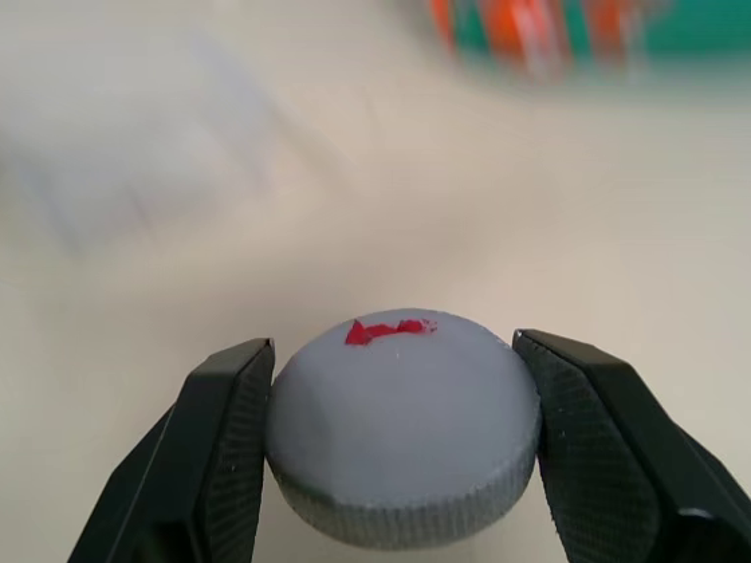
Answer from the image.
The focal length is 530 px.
The camera is separated from the grey lid by 8 centimetres.
The real-world width of the grey lid is close to 4 centimetres.
